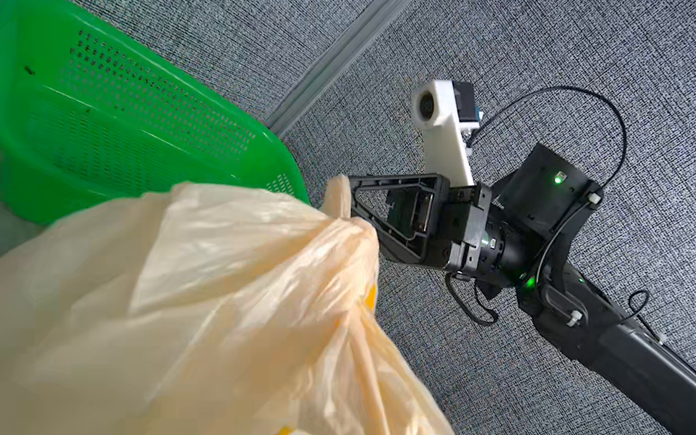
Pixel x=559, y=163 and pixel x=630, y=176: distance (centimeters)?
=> 44.4 cm
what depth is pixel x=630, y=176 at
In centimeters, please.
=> 61.0 cm
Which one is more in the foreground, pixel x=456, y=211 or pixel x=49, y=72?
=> Pixel x=456, y=211
